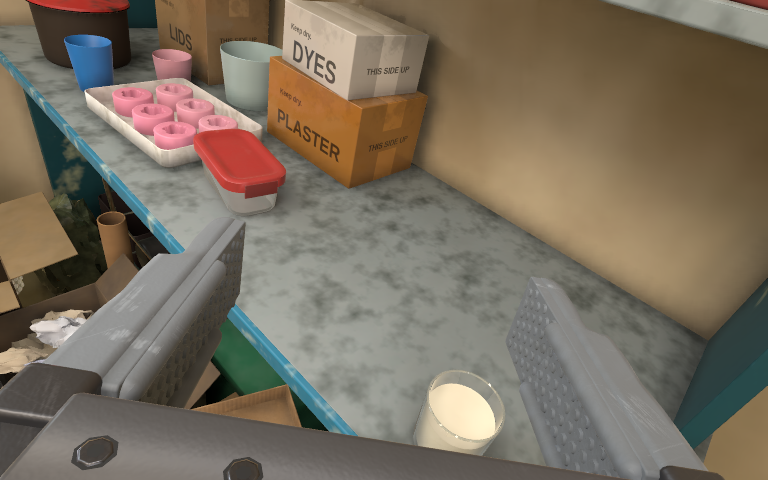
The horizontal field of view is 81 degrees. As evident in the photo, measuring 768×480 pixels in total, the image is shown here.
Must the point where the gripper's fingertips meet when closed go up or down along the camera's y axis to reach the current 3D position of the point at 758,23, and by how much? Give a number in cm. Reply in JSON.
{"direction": "up", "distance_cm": 16.3}

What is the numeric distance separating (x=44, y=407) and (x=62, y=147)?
153.2 cm

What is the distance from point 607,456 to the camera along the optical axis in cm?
9.4

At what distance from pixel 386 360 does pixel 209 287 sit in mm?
424

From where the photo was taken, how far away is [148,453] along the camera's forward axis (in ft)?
0.181

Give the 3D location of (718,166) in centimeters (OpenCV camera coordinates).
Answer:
(43.0, -9.5, 57.6)

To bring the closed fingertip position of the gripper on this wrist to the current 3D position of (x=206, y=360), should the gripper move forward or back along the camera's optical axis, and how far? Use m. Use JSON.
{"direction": "back", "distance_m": 0.035}

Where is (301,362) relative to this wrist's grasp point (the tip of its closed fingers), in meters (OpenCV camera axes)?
(-0.090, 0.118, 0.334)

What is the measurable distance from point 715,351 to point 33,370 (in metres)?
0.691

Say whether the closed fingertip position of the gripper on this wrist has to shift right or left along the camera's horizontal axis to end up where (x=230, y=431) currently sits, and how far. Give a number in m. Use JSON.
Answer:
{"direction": "left", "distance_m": 0.020}

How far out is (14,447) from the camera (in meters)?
0.063

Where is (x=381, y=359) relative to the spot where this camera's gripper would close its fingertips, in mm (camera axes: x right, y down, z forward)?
(-3, 121, 358)

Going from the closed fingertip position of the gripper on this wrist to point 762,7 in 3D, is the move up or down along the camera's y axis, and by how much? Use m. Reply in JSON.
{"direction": "up", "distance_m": 0.200}

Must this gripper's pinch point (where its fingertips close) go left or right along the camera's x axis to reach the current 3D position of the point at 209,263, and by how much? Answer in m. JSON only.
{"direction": "left", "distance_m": 0.045}

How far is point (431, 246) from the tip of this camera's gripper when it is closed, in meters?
0.557

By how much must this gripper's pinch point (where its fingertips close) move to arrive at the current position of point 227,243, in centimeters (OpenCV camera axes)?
(-4.4, -1.4, -2.5)

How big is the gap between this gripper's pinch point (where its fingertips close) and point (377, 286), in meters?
0.457

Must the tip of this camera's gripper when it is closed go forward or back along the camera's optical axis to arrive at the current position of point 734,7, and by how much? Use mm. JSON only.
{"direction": "forward", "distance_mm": 158}

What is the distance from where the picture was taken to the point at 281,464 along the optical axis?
0.058 metres

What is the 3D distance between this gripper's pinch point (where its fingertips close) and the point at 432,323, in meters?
0.433
